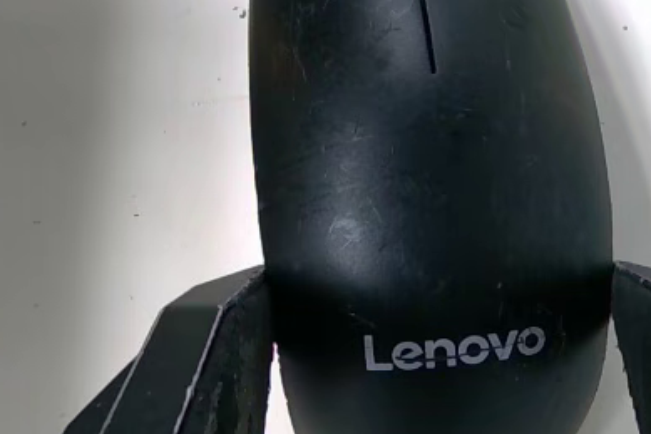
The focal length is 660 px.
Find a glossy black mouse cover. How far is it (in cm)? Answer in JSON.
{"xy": [432, 185], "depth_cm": 9.6}
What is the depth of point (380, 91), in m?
0.101
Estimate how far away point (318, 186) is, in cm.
9.9
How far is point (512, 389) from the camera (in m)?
0.095
